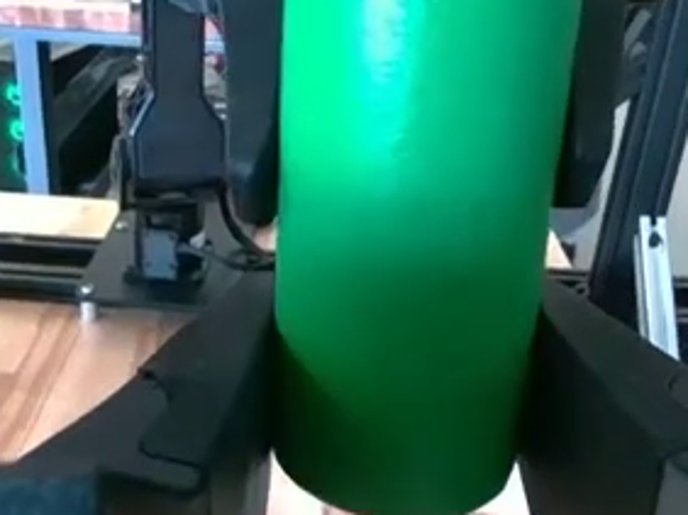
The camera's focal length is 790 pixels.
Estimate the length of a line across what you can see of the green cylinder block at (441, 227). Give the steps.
Physical size ≈ 2.8 cm
Endpoints: (282, 221), (545, 231)
Apparent size = sqrt((545 - 282)^2 + (231 - 221)^2) = 263 px
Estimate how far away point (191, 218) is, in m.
0.618
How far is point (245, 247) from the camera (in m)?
0.669
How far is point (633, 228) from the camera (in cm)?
59.8
